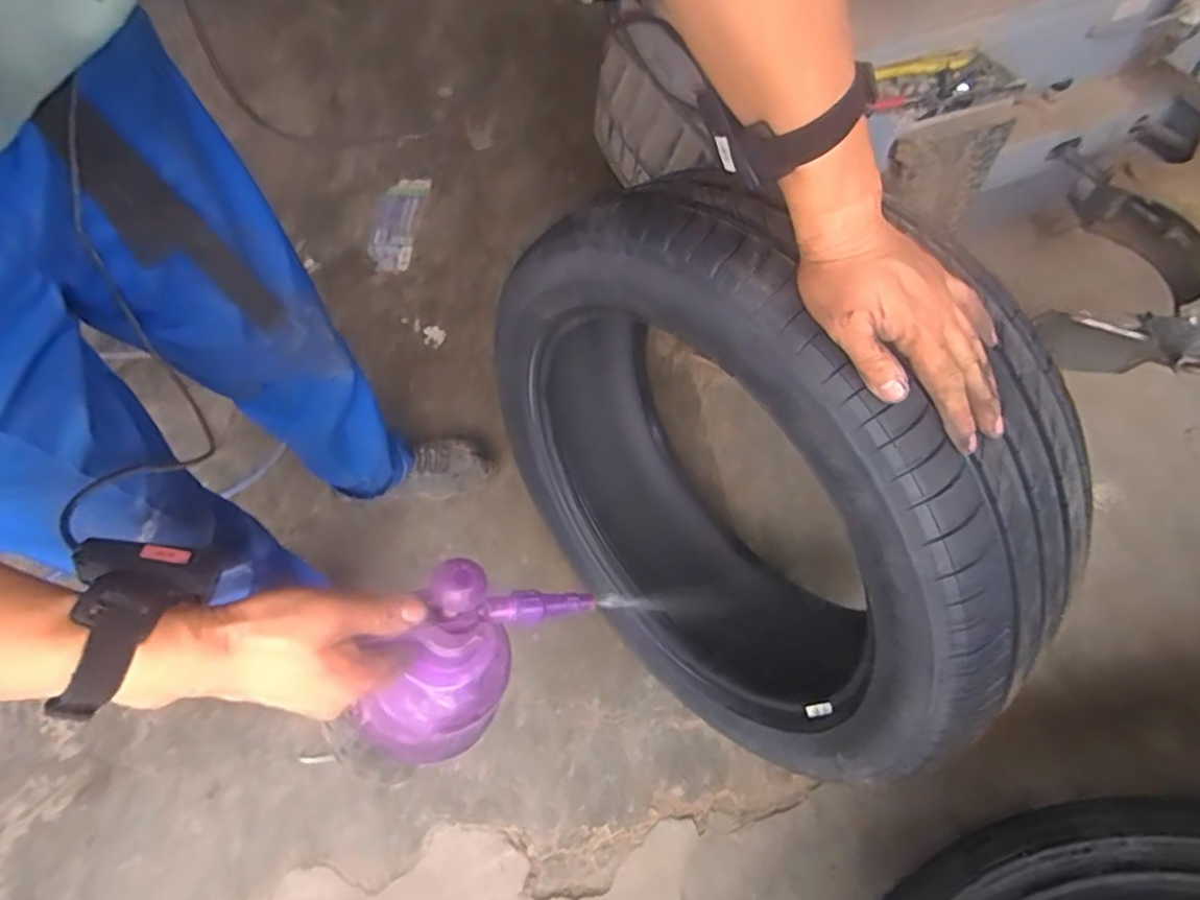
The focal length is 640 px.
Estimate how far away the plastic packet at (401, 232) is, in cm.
144.0
